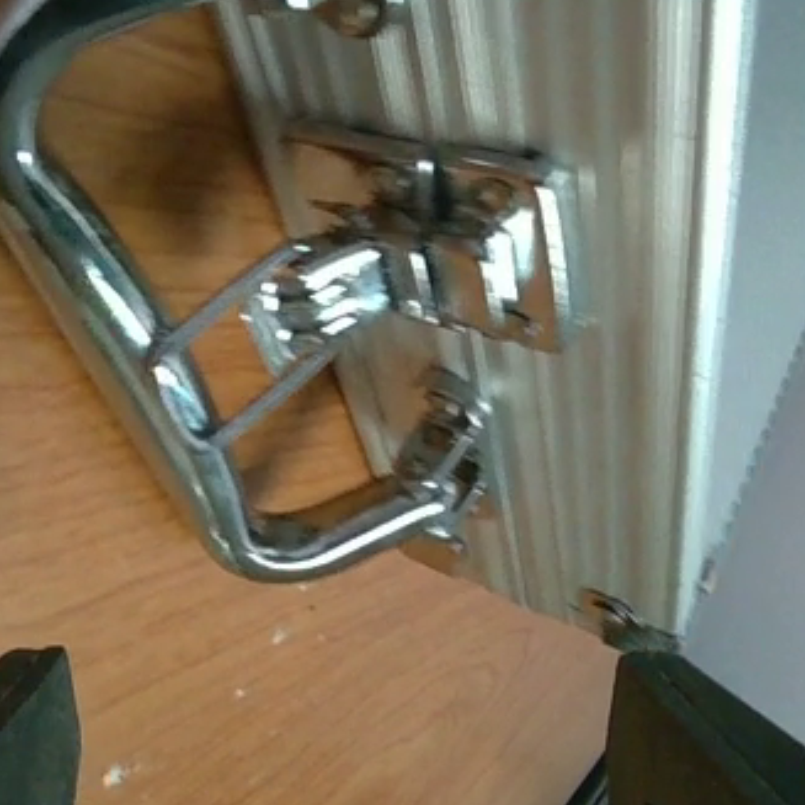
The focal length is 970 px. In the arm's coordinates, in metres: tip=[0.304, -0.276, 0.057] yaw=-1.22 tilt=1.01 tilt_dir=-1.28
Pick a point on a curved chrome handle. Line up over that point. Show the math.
Curved chrome handle: at (89, 272)
Going straight down, the gripper lands at: (25, 551)
Gap right in the picture ≈ 0.007 m
Gap up in the picture ≈ 0.036 m
Picture right, in the arm's axes = (cos(yaw), sin(yaw)) = (cos(-1.22), sin(-1.22)) = (0.344, -0.939)
Picture up, in the arm's axes = (-sin(yaw), cos(yaw)) = (0.939, 0.344)
Move = gap right × picture right + gap up × picture up = 0.007 × (0.344, -0.939) + 0.036 × (0.939, 0.344) = (0.036, 0.006) m
Goal = tip + move = (0.304, -0.276) + (0.036, 0.006) = (0.340, -0.270) m
Length of the move = √(0.036² + 0.006²) = 0.036 m
Lined up before the move (within 0.02 m)? 0.036 ≥ 0.02, so no
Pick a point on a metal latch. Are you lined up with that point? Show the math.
Metal latch: at (459, 247)
Going straight down, the gripper lands at: (25, 551)
Gap right in the picture ≈ 0.039 m
Gap up in the picture ≈ 0.034 m
Picture right, in the arm's axes = (cos(yaw), sin(yaw)) = (cos(-1.22), sin(-1.22)) = (0.344, -0.939)
Picture up, in the arm's axes = (-sin(yaw), cos(yaw)) = (0.939, 0.344)
Move = gap right × picture right + gap up × picture up = 0.039 × (0.344, -0.939) + 0.034 × (0.939, 0.344) = (0.045, -0.025) m
Goal = tip + move = (0.304, -0.276) + (0.045, -0.025) = (0.349, -0.301) m
Length of the move = √(0.045² + (-0.025)²) = 0.051 m
Lined up (within 0.02 m)? 0.051 ≥ 0.02, so no
